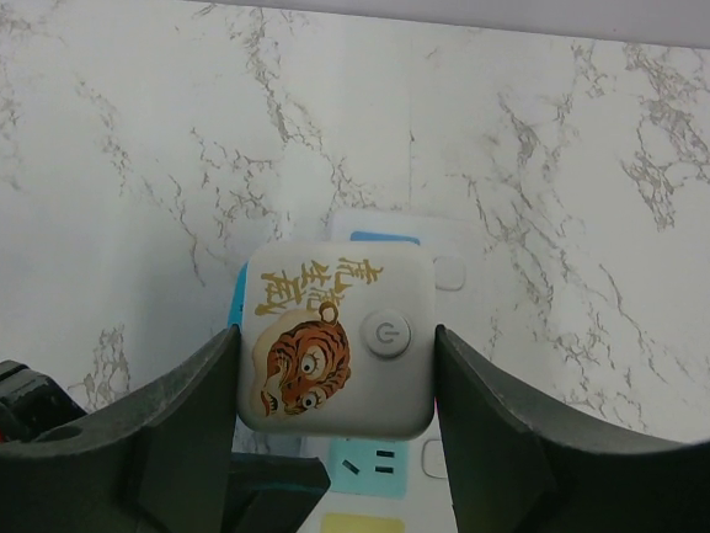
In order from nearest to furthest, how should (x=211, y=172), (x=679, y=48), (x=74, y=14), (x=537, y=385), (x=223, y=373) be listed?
(x=223, y=373) < (x=537, y=385) < (x=211, y=172) < (x=74, y=14) < (x=679, y=48)

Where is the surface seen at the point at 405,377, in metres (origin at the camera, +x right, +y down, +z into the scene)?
(0.014, 0.030, 0.130)

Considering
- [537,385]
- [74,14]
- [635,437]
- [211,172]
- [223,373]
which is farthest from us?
[74,14]

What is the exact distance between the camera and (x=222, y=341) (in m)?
0.131

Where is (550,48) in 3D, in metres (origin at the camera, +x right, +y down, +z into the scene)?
(0.131, -0.146, 0.324)

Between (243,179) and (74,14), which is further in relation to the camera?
(74,14)

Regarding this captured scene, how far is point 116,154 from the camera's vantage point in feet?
0.900

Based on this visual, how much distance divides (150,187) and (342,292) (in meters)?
0.181

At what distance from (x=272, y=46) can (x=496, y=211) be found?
0.175 meters

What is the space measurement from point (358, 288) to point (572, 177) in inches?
8.33

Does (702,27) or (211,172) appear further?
(702,27)

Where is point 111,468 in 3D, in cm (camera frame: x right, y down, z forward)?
(-3.3, 2.7, 6.3)

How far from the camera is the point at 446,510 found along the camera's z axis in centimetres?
19.9

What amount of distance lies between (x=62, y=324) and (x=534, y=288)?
0.824 feet

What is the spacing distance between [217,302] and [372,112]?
0.148 metres

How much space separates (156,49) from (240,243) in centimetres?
14.4

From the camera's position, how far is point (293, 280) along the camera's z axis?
14.0cm

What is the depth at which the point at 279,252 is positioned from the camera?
0.144 m

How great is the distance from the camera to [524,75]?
31.5cm

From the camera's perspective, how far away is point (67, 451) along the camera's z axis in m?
0.060

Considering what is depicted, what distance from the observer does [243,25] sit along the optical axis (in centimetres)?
31.1

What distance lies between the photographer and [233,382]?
13.1cm

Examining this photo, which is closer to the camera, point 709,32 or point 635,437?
point 635,437
